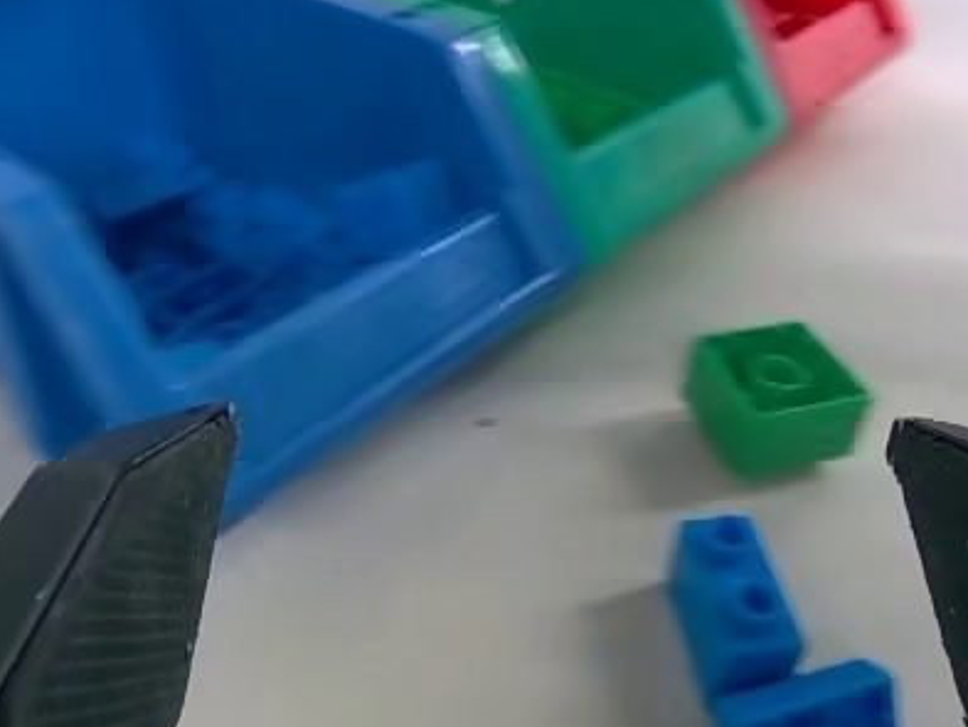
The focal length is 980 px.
Would turning the camera left reduce the error in centring the blue brick located at (774, 661)?
Answer: no
To slide the loose green brick located at (779, 393) toward the centre of the photo, which side of it should I push, left or right?
Answer: right
If something struck the blue brick located at (774, 661) on its right as seen in the photo, would the blue brick located at (774, 661) move toward the middle or the edge of the frame?
Answer: the middle
If this photo were printed on thin paper and viewed from the printed side, on which side would the loose green brick located at (779, 393) be: right or left?
Answer: right
